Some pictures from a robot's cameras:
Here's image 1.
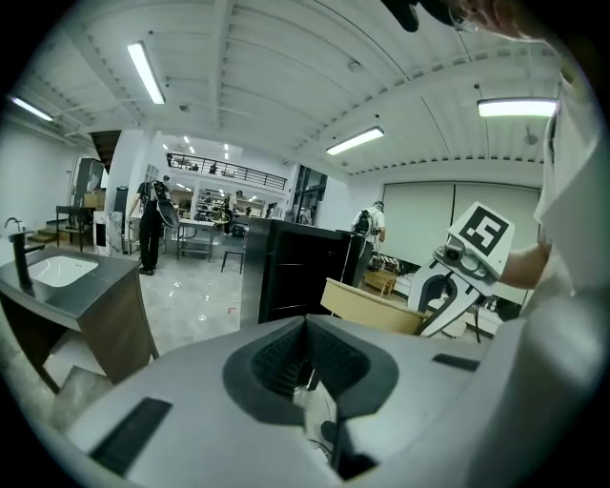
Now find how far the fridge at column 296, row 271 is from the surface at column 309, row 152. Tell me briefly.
approx 3.66m

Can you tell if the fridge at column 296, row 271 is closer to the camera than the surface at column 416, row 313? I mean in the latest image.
No

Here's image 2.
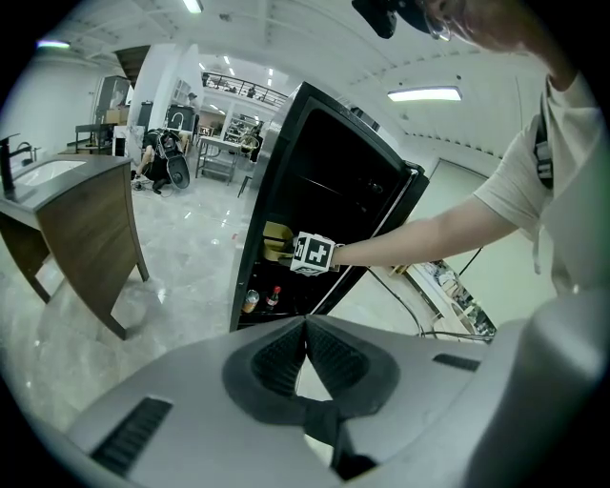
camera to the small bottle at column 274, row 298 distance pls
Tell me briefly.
Around 0.66m.

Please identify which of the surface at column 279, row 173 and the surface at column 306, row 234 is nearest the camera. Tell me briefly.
Closer: the surface at column 279, row 173

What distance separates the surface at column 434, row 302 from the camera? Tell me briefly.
2.05m or so.

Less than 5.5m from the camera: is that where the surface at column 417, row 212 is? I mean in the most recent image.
Yes

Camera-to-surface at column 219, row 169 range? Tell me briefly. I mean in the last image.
About 2.52m.

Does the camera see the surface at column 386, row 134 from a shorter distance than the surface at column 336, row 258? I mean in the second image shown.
No

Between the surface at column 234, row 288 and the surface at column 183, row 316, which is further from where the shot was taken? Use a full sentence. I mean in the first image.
The surface at column 234, row 288 is the more distant one.

